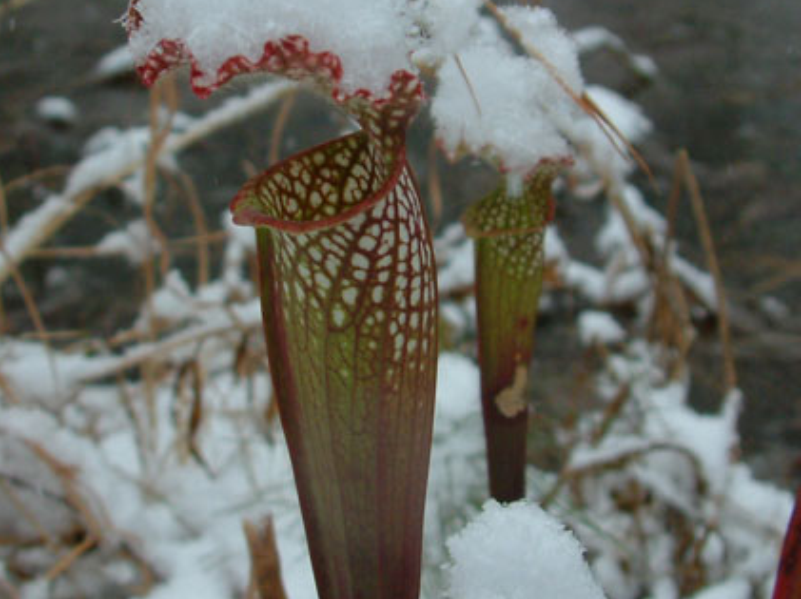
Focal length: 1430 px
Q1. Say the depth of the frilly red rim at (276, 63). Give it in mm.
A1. Roughly 241 millimeters

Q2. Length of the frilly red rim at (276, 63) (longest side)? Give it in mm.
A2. Roughly 51 millimeters

